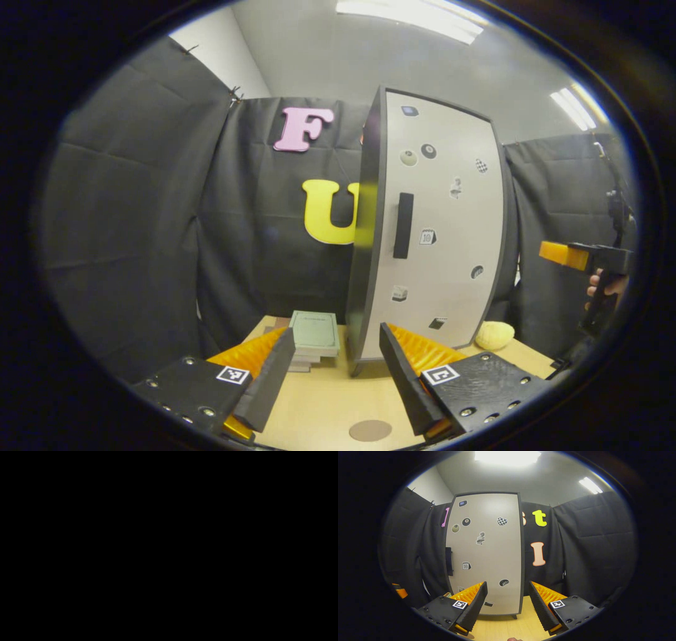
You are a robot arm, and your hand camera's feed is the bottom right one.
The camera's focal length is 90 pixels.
Input: How much is the distance from the calendar sticker at <466, 565> to the dark handle at <449, 560>?
Output: 8.5 centimeters
Input: Which has more distance from the camera: the spot at <531, 499> or the cabinet door at <493, 556>?
Output: The spot at <531, 499>
Input: Where along the depth axis is the spot at <501, 561>, counting from the camera?
Output: 35.6 centimeters
